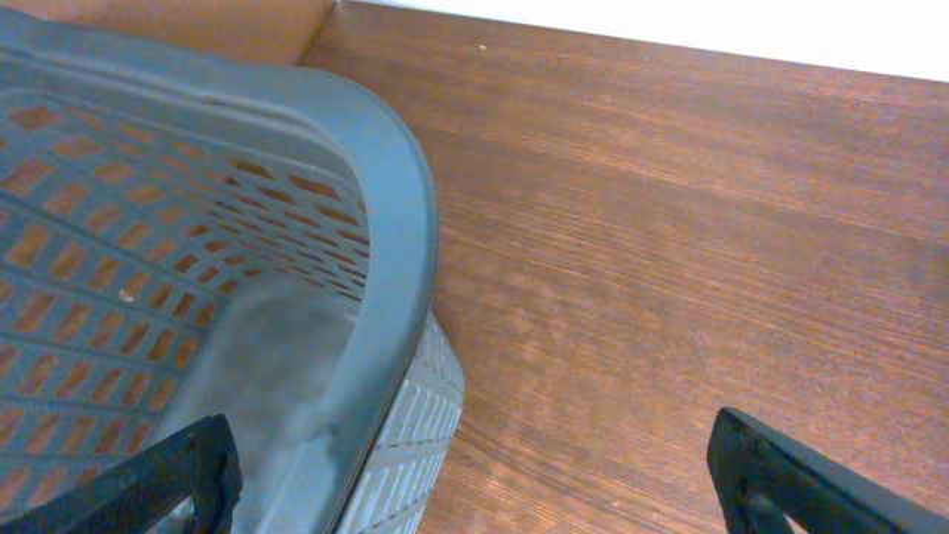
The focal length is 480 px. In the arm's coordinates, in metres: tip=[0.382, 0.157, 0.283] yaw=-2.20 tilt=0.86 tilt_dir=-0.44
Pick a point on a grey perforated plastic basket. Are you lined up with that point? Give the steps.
Grey perforated plastic basket: pixel (218, 220)
Where the gripper would land, going straight down: (556, 458)
Gap right in the image ~ -0.206 m
Gap up in the image ~ 0.143 m
Image right, in the arm's axes = (cos(yaw), sin(yaw)) = (cos(-2.20), sin(-2.20)) = (-0.589, -0.808)
Image up, in the arm's axes = (-sin(yaw), cos(yaw)) = (0.808, -0.589)
Move = gap right * image right + gap up * image up = -0.206 * (-0.589, -0.808) + 0.143 * (0.808, -0.589) = (0.237, 0.082) m
Goal = tip + move = (0.382, 0.157) + (0.237, 0.082) = (0.619, 0.239) m
Length of the move = sqrt(0.237**2 + 0.082**2) = 0.251 m
Lined up (within 0.02 m)? 0.251 >= 0.02, so no
